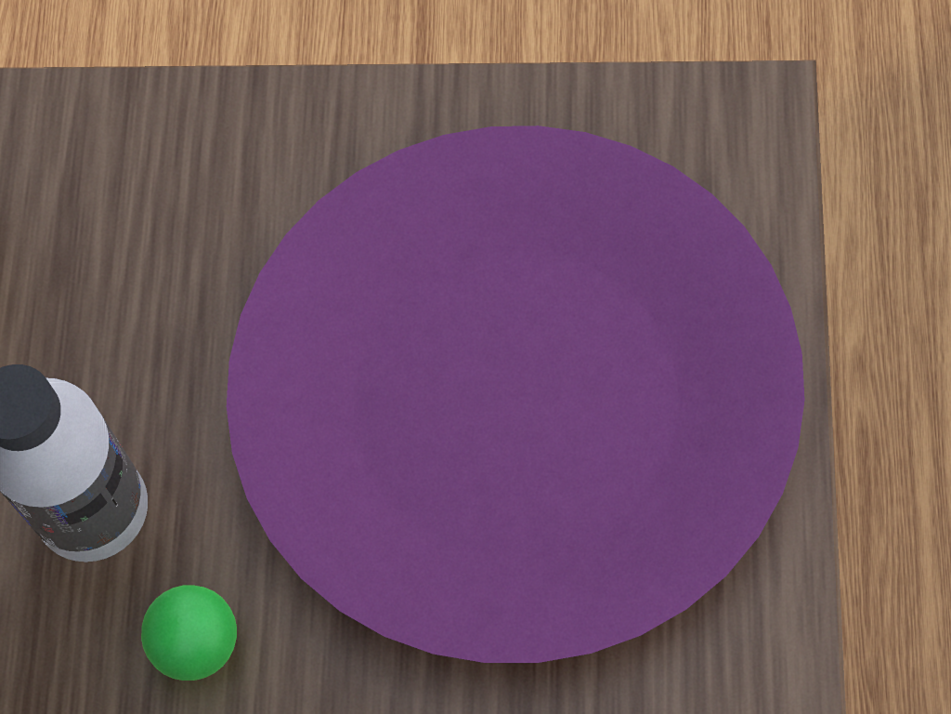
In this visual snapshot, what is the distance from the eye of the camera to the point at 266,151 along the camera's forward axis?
3.047 feet

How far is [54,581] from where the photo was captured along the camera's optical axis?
855 mm

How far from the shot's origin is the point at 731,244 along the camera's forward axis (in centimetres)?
87.2

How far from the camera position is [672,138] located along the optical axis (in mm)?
919

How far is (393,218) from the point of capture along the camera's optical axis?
0.895m

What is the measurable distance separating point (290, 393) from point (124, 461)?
8.1cm

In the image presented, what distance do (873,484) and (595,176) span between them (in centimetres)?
96.6

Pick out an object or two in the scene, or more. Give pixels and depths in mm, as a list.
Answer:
- plate [515, 394]: 871 mm
- ball [188, 632]: 804 mm

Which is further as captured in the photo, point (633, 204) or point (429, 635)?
point (633, 204)

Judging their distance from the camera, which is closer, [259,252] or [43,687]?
[43,687]

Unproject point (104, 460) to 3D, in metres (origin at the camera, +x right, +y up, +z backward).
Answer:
(-0.146, -0.041, -0.794)

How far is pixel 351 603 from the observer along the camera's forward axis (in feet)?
2.687

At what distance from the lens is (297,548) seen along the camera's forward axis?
830 millimetres

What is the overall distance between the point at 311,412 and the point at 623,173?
0.173 meters

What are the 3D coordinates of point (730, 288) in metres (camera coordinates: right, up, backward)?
(0.110, 0.029, -0.870)

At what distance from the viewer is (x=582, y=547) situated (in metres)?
0.842

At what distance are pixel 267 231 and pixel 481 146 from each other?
10.5 centimetres
